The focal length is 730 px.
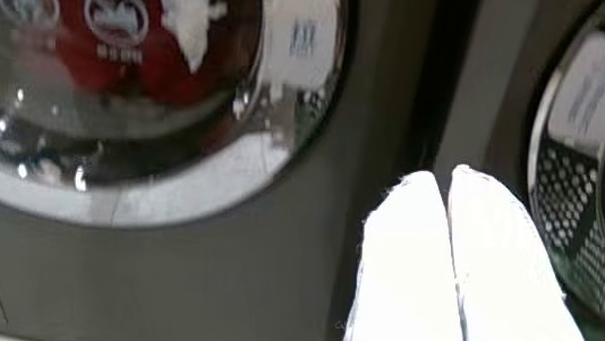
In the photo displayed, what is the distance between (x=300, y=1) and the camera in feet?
2.03

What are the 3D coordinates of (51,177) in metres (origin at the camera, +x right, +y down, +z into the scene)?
(-0.261, 0.008, 0.804)

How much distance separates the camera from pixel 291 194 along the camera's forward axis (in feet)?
2.56

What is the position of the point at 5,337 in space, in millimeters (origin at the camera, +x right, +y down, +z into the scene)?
(-416, 236, 1067)

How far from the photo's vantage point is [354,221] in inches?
31.31

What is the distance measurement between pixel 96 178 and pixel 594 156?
50.2cm

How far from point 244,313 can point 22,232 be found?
0.28 meters

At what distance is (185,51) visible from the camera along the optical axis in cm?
68.6

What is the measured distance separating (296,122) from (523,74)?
221 millimetres

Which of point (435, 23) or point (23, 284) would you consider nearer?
point (435, 23)

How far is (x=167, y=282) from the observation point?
91.2 cm

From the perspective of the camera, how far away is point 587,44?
0.56m

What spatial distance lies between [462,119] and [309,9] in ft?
0.56

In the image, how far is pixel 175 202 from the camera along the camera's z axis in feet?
2.64

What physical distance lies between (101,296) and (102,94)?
32.0cm

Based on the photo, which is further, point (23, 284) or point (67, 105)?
point (23, 284)

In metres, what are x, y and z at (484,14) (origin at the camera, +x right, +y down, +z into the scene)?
(0.148, -0.127, 0.591)

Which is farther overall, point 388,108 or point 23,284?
point 23,284

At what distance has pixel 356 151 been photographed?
0.73 meters

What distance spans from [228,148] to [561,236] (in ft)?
1.11

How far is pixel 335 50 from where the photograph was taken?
2.110ft
